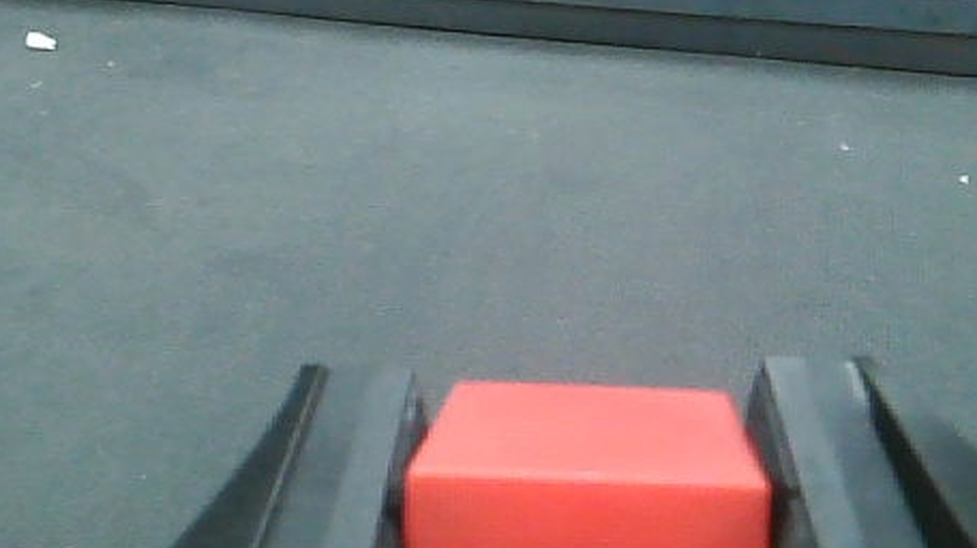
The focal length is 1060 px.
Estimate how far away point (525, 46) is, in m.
1.07
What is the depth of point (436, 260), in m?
0.71
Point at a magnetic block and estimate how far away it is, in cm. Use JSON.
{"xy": [585, 523], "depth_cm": 9.4}
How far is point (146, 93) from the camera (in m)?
0.97
